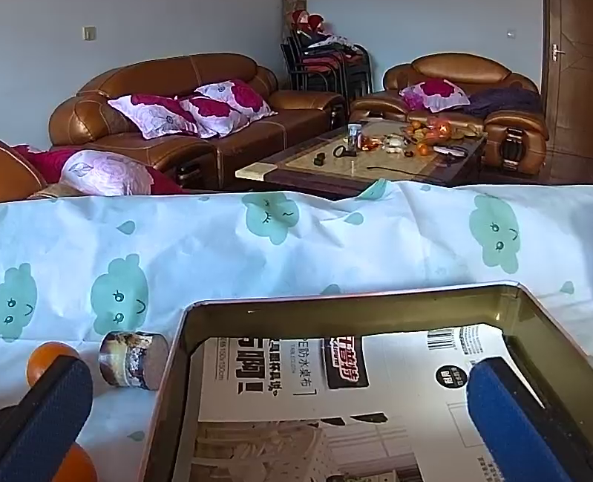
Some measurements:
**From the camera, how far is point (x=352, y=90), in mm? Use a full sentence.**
The camera is separated from point (x=352, y=90) by 4026mm.

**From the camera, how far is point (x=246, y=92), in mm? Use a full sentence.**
The camera is separated from point (x=246, y=92) by 3154mm.

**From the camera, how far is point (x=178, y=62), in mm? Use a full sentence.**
The camera is separated from point (x=178, y=62) by 2968mm.

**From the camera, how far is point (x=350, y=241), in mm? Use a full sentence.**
The camera is separated from point (x=350, y=241) by 322mm.

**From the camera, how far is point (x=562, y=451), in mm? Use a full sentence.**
The camera is separated from point (x=562, y=451) by 66mm.

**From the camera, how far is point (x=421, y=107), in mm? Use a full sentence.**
The camera is separated from point (x=421, y=107) by 3350mm.

